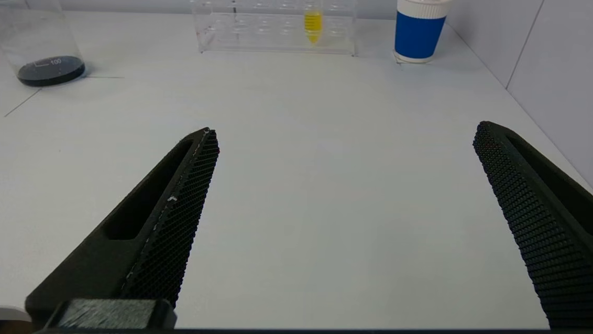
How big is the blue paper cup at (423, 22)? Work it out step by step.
Physical span ≈ 8.9 cm
Opposite edges: (421, 62), (425, 0)
Span in pixels = sqrt((425 - 421)^2 + (62 - 0)^2) = 62 px
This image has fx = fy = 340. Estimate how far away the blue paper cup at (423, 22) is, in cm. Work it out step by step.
Depth = focal length * physical span / span in pixels = 340 * 8.9 / 62 = 48.8 cm
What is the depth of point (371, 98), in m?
0.420
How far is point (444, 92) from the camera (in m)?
0.438
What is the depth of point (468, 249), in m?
0.250
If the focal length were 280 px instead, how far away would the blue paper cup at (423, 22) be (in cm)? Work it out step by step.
Depth = focal length * physical span / span in pixels = 280 * 8.9 / 62 = 40.2 cm
